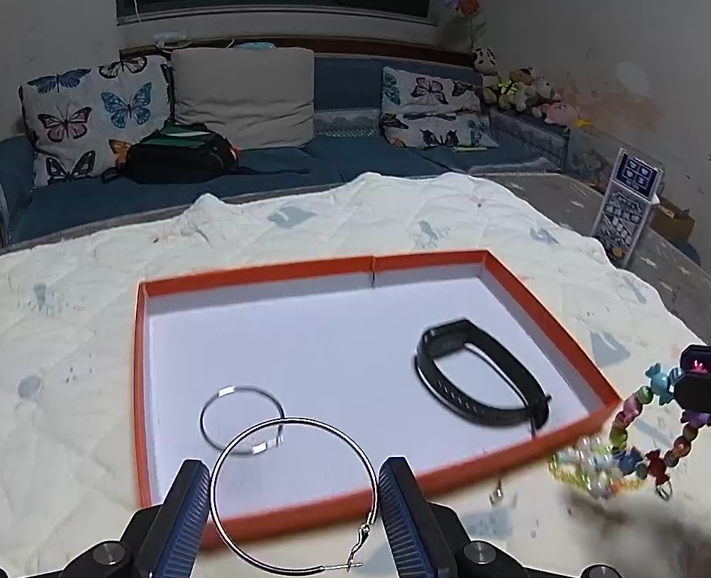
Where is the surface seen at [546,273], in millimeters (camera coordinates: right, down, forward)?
(199, -21, 425)

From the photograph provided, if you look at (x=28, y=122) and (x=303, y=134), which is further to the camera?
(x=303, y=134)

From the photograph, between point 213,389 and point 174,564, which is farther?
point 213,389

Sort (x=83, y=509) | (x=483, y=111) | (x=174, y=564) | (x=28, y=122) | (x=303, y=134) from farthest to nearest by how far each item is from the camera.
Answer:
1. (x=483, y=111)
2. (x=303, y=134)
3. (x=28, y=122)
4. (x=83, y=509)
5. (x=174, y=564)

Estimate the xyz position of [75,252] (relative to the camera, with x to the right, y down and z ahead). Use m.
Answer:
(-0.277, -0.046, 0.374)

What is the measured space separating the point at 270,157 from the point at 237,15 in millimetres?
1192

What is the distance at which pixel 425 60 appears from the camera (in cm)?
233.5

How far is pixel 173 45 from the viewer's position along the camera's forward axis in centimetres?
175.5

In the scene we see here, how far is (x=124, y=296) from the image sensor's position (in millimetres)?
324

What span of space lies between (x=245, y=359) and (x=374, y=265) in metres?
0.134

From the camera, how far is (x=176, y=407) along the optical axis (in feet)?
0.786

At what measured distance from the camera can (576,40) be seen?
180.7 cm

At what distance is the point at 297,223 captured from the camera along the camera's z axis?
0.446 m

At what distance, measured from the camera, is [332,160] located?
1.661 m

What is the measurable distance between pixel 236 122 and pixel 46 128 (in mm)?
772

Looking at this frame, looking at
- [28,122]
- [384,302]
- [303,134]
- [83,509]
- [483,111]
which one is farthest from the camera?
[483,111]

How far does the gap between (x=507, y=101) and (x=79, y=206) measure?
2.089m

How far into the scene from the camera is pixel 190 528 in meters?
0.086

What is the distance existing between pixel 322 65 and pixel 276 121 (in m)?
0.397

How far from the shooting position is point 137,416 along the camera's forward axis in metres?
0.198

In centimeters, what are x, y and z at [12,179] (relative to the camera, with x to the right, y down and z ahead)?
(-110.0, -41.8, 109.0)

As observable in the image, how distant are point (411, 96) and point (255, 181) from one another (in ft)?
3.409

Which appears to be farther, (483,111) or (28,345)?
(483,111)
